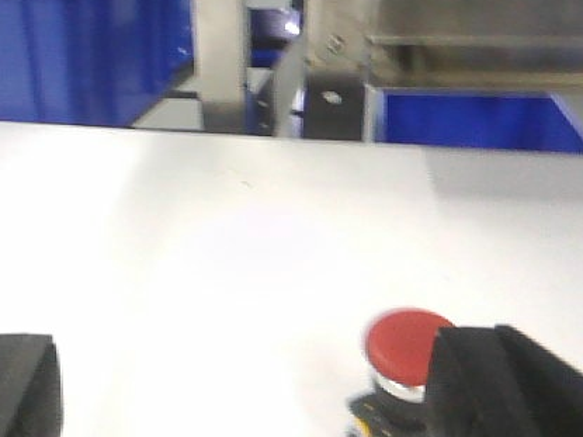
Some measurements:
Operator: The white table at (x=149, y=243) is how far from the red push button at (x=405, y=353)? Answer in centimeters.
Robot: 21.9 cm
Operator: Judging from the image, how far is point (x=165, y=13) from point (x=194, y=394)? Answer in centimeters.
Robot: 59.3 cm
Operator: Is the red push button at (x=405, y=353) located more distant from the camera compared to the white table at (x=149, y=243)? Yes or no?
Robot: no
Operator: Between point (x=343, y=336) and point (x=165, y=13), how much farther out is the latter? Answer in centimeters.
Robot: 45.3 cm
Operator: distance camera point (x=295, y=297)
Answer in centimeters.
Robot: 37.4 cm
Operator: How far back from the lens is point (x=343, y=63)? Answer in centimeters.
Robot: 55.5 cm
